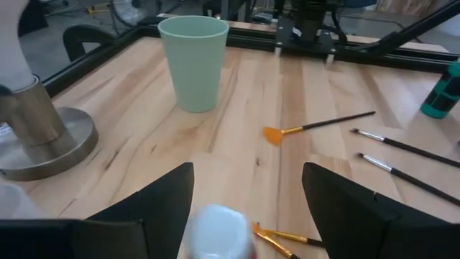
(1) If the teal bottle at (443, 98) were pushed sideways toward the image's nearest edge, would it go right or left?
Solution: right
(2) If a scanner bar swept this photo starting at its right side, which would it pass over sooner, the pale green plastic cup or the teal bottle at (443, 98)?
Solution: the teal bottle
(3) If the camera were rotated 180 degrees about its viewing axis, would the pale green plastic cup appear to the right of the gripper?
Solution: yes
